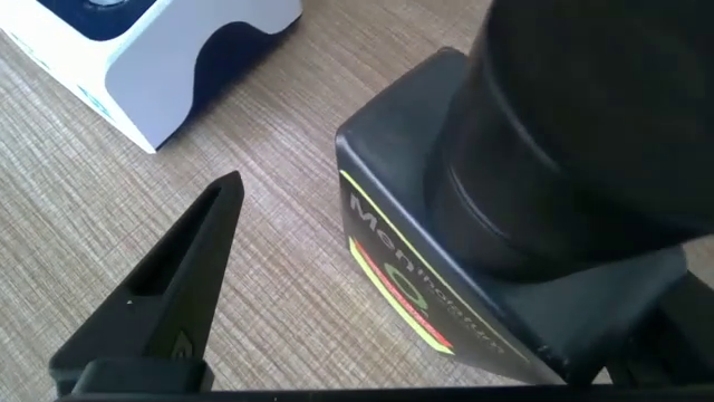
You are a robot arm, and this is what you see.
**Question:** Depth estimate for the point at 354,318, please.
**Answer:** 15.3 cm

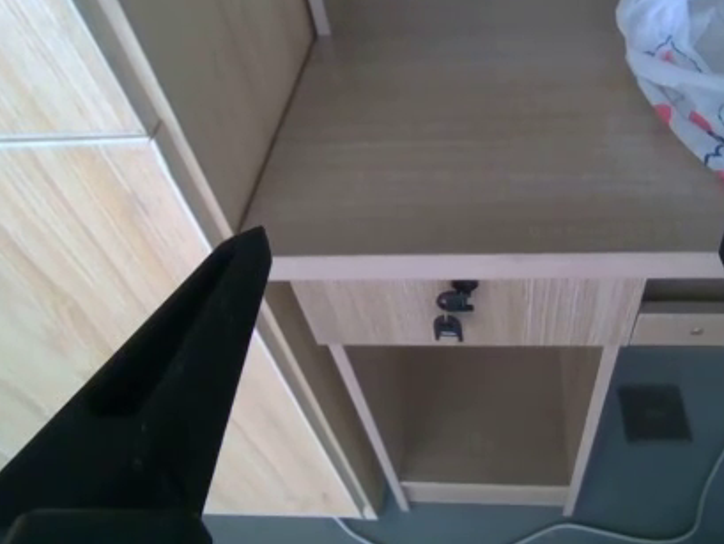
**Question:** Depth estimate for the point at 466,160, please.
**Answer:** 48.9 cm

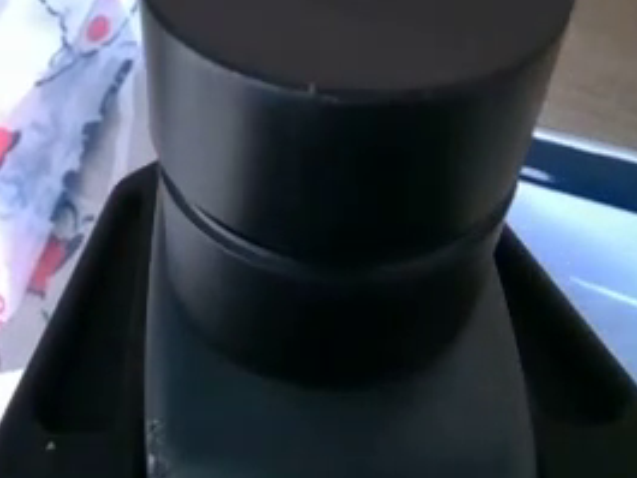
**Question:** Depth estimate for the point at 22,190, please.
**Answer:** 38.7 cm

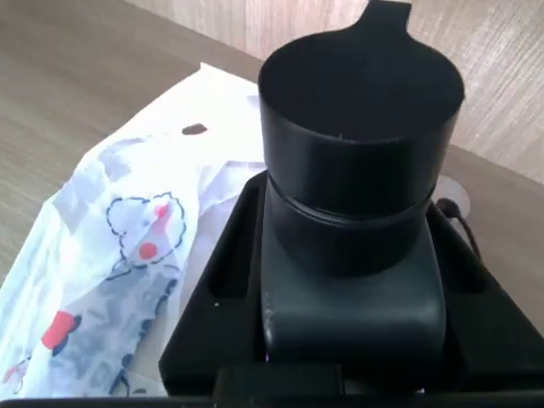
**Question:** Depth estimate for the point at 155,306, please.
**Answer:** 29.8 cm

